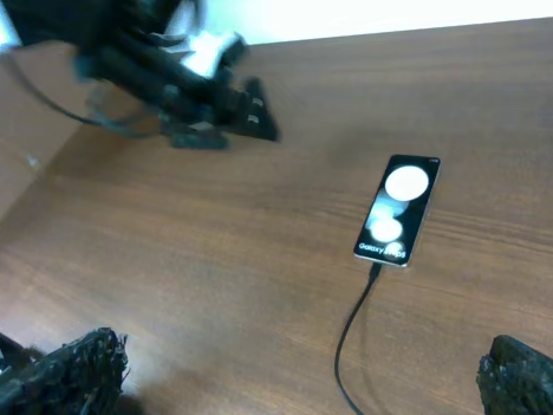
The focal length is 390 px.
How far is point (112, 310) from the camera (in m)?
0.585
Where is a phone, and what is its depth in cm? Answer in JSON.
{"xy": [397, 212], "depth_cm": 49.6}
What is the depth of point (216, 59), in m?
0.407
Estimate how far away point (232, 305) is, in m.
0.512
